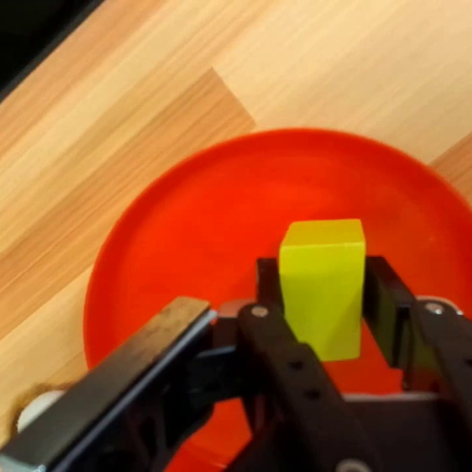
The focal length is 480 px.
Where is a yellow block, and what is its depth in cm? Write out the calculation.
Location: (321, 250)
Endpoints: (282, 290), (362, 290)
Span in pixels = 362 − 282 = 80 px
True span ≈ 2.6 cm
Distance = focal length × true span / span in pixels = 480 × 2.6 / 80 = 15.6 cm
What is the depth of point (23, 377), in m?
0.243
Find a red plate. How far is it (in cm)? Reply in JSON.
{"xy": [208, 220], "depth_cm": 21.5}
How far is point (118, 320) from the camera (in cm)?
22.5
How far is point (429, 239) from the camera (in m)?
0.212
